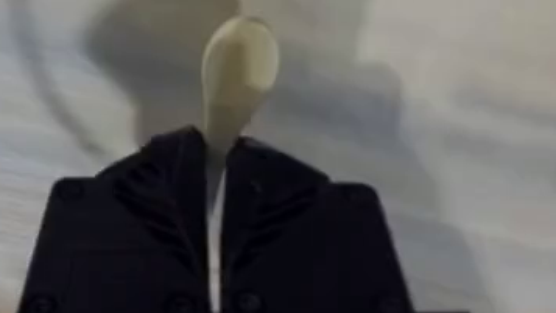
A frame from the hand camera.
how about the spot at pixel [387, 41], is it farther than 500 millimetres from the camera
Options: Yes | No

No

How distant is the spot at pixel [340, 59] from the spot at pixel [547, 100]?
Options: 88 millimetres | 265 millimetres | 153 millimetres

88 millimetres

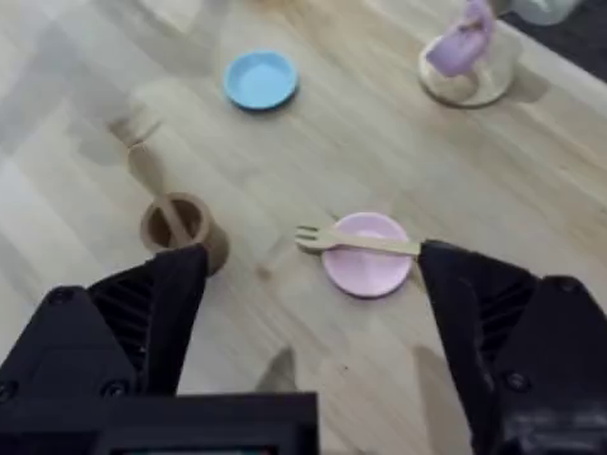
how about the spot at pixel [182, 389], is it farther than 200 millimetres from the camera
Options: Yes | No

Yes

How distant is the pink plate at pixel [367, 271] from the spot at pixel [182, 389]?
Options: 1192 millimetres | 185 millimetres | 344 millimetres | 641 millimetres

185 millimetres

